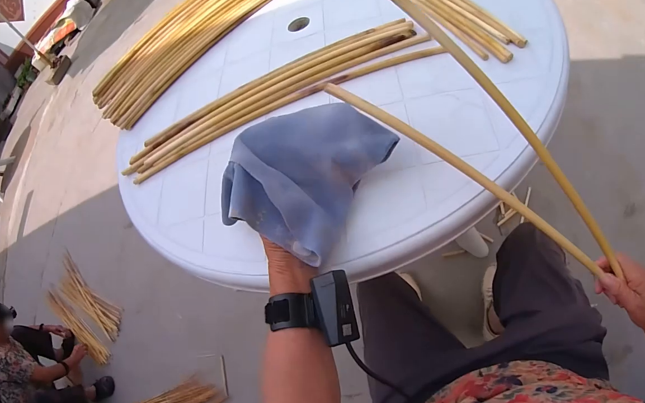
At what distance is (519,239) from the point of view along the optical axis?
577mm

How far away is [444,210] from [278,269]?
190 millimetres

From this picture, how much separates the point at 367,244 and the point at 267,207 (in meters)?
0.117

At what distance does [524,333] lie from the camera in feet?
1.403

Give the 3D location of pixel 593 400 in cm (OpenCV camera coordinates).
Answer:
(22.0, 16.2, 18.2)

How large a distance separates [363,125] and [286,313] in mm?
211

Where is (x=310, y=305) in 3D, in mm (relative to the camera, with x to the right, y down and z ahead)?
(-14, 103, 334)

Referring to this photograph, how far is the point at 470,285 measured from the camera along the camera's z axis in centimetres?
93.0

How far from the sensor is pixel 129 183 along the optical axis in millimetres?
592

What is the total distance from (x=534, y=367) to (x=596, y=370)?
0.151m

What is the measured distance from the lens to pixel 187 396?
1174mm

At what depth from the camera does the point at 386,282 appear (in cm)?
60.8

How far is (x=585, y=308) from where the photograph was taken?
1.338 feet

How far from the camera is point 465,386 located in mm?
364

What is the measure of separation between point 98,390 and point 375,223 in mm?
1882

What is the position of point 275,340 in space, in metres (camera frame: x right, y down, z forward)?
(-0.049, 0.136, 0.320)

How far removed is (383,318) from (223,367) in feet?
2.870

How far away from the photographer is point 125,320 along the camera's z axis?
1507 millimetres
